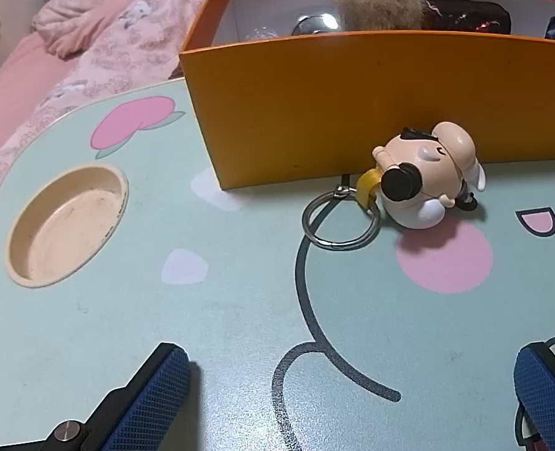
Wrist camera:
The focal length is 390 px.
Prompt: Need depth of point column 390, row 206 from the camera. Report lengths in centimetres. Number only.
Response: 12.3

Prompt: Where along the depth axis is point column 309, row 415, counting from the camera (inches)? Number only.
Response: 3.9

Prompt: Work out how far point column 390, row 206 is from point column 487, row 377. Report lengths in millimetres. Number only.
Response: 63

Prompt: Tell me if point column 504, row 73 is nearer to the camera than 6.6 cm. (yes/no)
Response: No.

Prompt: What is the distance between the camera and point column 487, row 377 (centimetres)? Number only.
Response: 9.6

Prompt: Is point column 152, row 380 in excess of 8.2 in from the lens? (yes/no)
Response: No.

